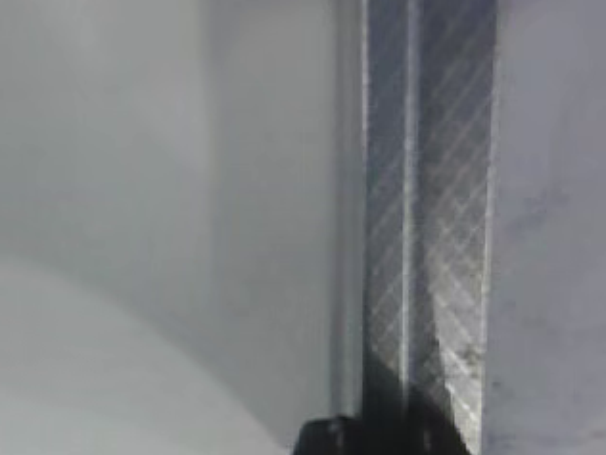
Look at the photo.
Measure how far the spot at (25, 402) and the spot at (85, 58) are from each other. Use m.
The actual distance between the spot at (25, 402) and the spot at (85, 58) is close to 0.045 m.
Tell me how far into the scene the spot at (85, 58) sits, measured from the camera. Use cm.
The estimated depth of the spot at (85, 58) from the camera is 11.1 cm.
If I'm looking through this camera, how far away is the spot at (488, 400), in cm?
The range from the camera to the spot at (488, 400) is 12.8 cm.
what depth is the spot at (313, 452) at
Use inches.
The distance from the camera to the spot at (313, 452) is 4.2 in.
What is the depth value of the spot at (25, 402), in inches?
From where the picture was taken, the spot at (25, 402) is about 4.9 in away.
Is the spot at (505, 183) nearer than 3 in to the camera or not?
no
